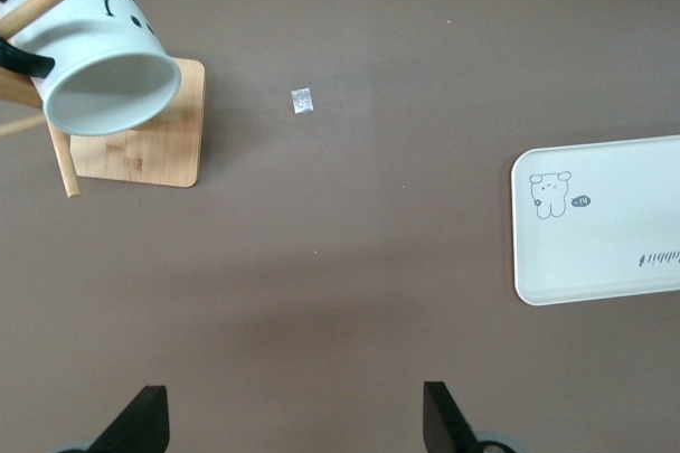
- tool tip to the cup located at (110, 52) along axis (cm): 11.6
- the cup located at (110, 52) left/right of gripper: left
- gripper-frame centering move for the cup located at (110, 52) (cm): 12.3 to the left, 16.3 up
